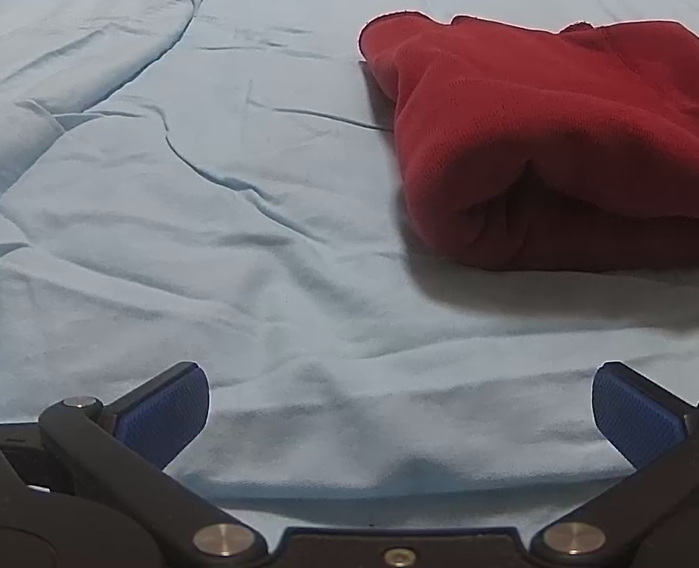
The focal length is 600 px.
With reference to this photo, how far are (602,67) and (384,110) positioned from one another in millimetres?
140

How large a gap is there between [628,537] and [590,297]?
17.9 centimetres

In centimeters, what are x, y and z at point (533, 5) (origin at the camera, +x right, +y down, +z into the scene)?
(19.9, -30.3, 58.3)

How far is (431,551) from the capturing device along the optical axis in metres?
0.064

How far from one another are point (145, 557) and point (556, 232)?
207mm

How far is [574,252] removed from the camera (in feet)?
0.771

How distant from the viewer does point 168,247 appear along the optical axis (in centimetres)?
24.1

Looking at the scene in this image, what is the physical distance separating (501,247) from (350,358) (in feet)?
0.249

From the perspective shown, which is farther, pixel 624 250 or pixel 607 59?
pixel 607 59

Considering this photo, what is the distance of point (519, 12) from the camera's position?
56.1 cm

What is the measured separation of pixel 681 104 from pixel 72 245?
31.8 centimetres

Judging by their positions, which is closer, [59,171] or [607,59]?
[59,171]

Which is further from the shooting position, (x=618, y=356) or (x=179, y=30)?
(x=179, y=30)

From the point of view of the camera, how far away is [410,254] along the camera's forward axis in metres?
0.245

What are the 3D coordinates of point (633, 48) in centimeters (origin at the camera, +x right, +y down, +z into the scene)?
(18.8, -15.5, 34.3)

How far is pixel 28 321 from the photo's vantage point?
20.7cm

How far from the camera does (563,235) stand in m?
0.232

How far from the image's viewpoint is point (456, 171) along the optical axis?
20.9cm

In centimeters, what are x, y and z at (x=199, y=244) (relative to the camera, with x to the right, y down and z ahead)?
(-6.2, -1.6, 24.4)

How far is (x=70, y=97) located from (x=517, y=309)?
27.1cm

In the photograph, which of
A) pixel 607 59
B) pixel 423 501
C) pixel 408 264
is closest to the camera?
pixel 423 501

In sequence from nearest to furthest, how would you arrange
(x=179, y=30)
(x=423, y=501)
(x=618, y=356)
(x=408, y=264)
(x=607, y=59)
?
(x=423, y=501) < (x=618, y=356) < (x=408, y=264) < (x=607, y=59) < (x=179, y=30)

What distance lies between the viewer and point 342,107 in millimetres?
356
